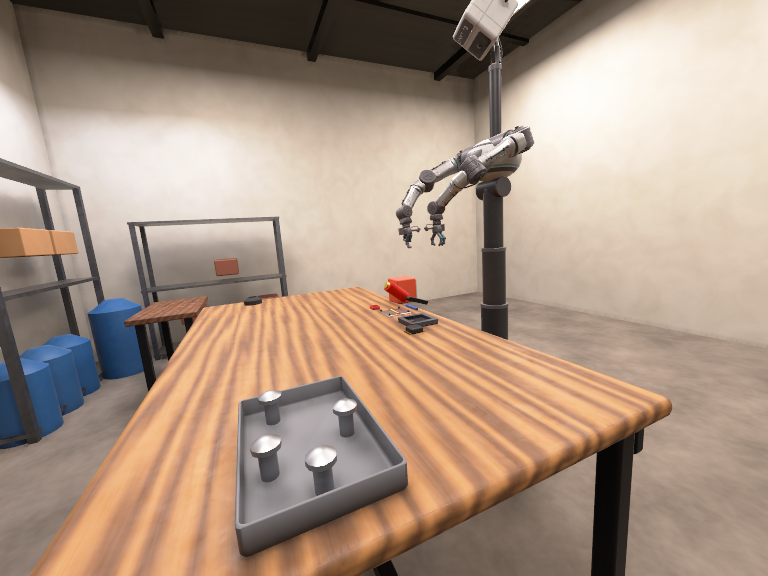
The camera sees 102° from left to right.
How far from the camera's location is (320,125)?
15.761 ft

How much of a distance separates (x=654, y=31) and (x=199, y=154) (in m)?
5.510

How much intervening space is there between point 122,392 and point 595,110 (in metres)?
6.118

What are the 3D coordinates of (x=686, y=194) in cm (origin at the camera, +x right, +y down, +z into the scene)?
(314.9, -97.3, 326.1)

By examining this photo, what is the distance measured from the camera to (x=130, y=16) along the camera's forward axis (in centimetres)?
367.3

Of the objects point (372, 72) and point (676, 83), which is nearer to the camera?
point (676, 83)

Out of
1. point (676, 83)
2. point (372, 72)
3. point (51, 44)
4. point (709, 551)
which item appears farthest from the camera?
point (372, 72)

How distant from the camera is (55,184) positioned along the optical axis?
301.9cm

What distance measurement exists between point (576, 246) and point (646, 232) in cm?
85.2

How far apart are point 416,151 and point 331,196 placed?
1.768 meters

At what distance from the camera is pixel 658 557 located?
1182mm

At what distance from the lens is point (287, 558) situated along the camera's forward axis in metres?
0.419

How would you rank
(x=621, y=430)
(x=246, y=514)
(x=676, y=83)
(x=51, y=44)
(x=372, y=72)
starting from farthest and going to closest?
(x=372, y=72), (x=51, y=44), (x=676, y=83), (x=621, y=430), (x=246, y=514)

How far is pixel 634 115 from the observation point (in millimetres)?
3587

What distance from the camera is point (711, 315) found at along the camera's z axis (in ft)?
10.517

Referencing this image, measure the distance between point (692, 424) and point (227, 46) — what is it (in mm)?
6137

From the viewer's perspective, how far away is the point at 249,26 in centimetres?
398.1

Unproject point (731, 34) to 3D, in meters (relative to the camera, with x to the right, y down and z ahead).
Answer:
(3.145, -2.294, 2.835)

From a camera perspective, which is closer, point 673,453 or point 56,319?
point 673,453

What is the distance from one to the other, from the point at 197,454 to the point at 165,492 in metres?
0.097

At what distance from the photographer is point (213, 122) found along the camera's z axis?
424.0 cm

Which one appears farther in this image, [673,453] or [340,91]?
[340,91]

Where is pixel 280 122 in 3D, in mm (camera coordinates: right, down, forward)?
(-1511, -2416, 4573)
